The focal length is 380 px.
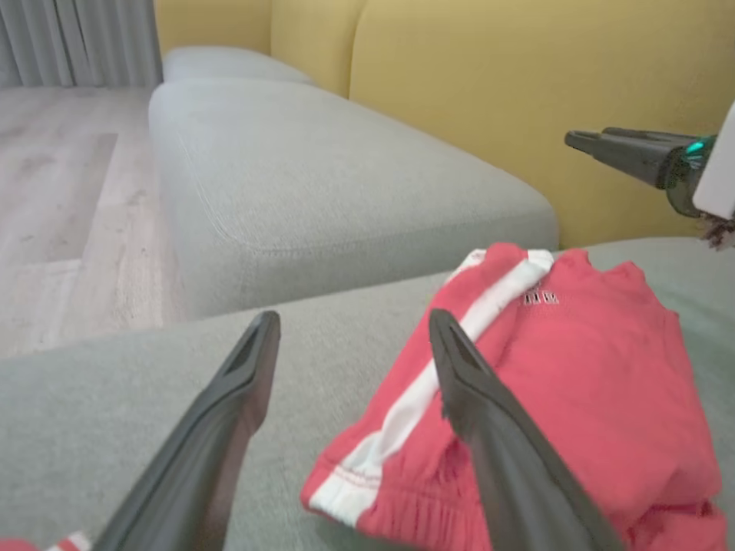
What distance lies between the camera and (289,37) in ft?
6.219

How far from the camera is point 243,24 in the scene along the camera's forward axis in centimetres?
216.4

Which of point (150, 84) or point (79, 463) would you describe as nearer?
point (79, 463)

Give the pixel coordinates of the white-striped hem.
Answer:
(352, 475)

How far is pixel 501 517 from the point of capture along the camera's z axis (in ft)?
0.202

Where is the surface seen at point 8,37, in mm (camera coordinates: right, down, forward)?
(-2358, -1578, 2307)

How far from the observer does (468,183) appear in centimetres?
57.9

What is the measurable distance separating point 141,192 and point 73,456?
130.7cm

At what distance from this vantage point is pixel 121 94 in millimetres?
2473

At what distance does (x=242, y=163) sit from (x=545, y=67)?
21.59 inches

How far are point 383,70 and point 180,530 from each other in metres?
1.297

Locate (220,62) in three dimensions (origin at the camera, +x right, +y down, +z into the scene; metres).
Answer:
(-0.623, -0.908, 1.596)

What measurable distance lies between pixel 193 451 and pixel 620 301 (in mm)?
287

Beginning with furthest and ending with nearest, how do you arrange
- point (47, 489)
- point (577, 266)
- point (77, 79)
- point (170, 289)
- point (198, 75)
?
point (77, 79) > point (198, 75) > point (170, 289) > point (577, 266) > point (47, 489)

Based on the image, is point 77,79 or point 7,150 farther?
point 77,79

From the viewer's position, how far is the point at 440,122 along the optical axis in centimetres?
94.5

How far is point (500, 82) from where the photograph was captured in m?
0.764

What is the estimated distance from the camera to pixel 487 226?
534 mm
